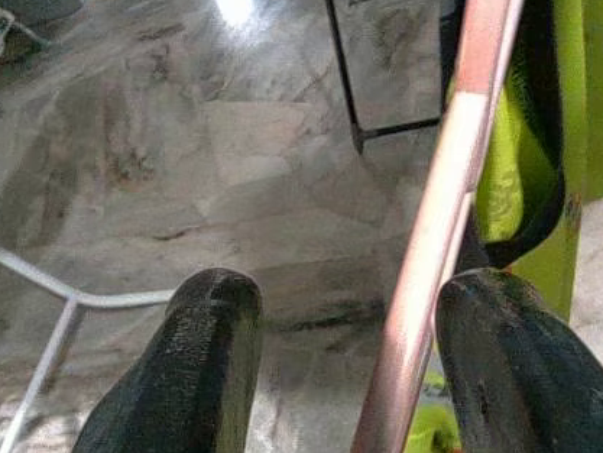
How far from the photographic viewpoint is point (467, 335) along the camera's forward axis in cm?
8.5

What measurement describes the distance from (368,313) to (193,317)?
947mm

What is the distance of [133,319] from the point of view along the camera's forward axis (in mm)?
1134

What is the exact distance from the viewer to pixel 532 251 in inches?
11.68

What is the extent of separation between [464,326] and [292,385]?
2.952 feet

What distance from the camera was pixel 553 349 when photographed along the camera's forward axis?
0.224 ft

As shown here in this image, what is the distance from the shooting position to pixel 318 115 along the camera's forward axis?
1.416 meters

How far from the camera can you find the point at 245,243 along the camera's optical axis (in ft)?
3.915

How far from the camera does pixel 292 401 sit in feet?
3.059

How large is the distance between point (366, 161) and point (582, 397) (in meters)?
1.211

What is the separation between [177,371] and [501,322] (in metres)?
0.041

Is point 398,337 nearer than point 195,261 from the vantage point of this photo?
Yes

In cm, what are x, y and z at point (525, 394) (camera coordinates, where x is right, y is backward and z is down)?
(2.5, -6.4, 1.9)

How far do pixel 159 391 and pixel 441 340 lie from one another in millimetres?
54

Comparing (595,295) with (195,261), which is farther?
(195,261)

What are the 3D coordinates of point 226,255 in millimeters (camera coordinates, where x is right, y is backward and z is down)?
(-151, -1189, 59)

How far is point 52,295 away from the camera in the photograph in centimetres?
121.9

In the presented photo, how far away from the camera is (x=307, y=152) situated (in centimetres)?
133.6

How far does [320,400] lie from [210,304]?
2.896ft

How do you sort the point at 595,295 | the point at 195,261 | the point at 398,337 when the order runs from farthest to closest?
1. the point at 195,261
2. the point at 595,295
3. the point at 398,337

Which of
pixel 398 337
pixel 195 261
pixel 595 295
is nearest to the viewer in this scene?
pixel 398 337

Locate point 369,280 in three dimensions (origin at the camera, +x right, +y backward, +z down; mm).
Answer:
(122, -1050, 97)
